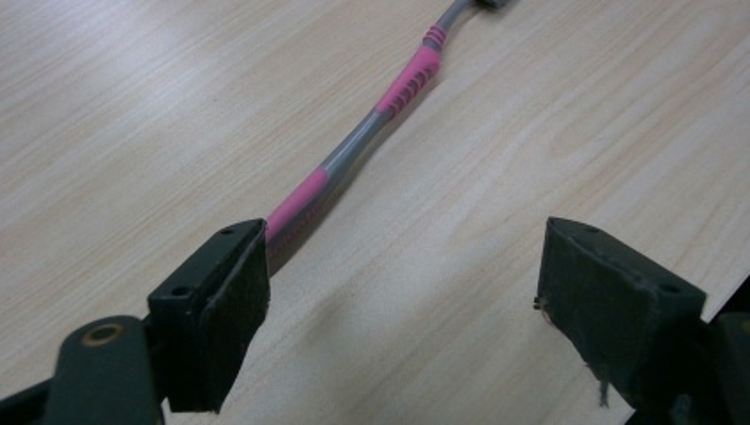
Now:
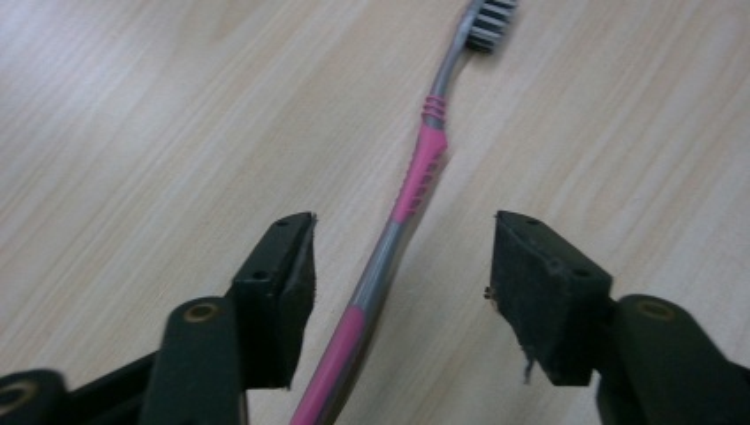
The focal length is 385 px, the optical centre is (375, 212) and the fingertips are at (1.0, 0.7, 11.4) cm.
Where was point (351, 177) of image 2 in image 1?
[349, 83]
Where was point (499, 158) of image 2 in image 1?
[484, 88]
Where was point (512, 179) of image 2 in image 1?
[491, 107]
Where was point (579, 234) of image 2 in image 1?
[541, 156]
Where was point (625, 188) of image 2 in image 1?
[593, 127]
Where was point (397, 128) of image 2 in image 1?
[400, 52]
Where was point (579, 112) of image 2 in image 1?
[564, 63]
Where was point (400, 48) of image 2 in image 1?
out of view
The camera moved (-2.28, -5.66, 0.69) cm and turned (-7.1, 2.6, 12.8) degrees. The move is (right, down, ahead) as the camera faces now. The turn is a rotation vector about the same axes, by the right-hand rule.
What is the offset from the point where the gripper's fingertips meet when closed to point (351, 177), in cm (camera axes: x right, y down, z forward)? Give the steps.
Same point in image 1: (349, 83)
Lens distortion: small
Corrected for the turn = (349, 83) rotated by (7.1, -2.6, -12.8) degrees = (295, 38)
Parallax in y = 38 − 177 = -139 px
Pixels from centre = 38 − 212 = -174 px
Depth = (focal length × move down − pixels from centre × move ahead) / parallax = (385 × (-5.66) − (-174) × 0.69) / (-139) = (-2179.1 − (-120.06)) / (-139) = -2059.04 / (-139) = 14.8 cm
Right of the camera = (x − centre x) × depth / focal length = (351 − 375) × 14.8 / 385 = -0.9 cm
Down from the camera = (y − centre y) × depth / focal length = (177 − 212) × 14.8 / 385 = -1.3 cm
From the fingertips = (right, down, depth) − fingertips = (-0.9, -1.3, 14.8) − (1.0, 0.7, 11.4) = (-1.9, -2.0, 3.4) cm
Is that point where the fingertips would close? no
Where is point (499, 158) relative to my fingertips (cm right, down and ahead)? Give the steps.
Same point in image 1: (484, 88)
Lens distortion: small
Corrected for the turn = (484, 88) rotated by (7.1, -2.6, -12.8) degrees = (434, 14)
Parallax in y = 14 − 158 = -144 px
Pixels from centre = 14 − 212 = -198 px
Depth = (focal length × move down − pixels from centre × move ahead) / parallax = (385 × (-5.66) − (-198) × 0.69) / (-144) = (-2179.1 − (-136.62)) / (-144) = -2042.48 / (-144) = 14.2 cm
Right of the camera = (x − centre x) × depth / focal length = (499 − 375) × 14.2 / 385 = 4.6 cm
Down from the camera = (y − centre y) × depth / focal length = (158 − 212) × 14.2 / 385 = -2.0 cm
From the fingertips = (right, down, depth) − fingertips = (4.6, -2.0, 14.2) − (1.0, 0.7, 11.4) = (3.6, -2.7, 2.8) cm
Is that point where the fingertips would close? no
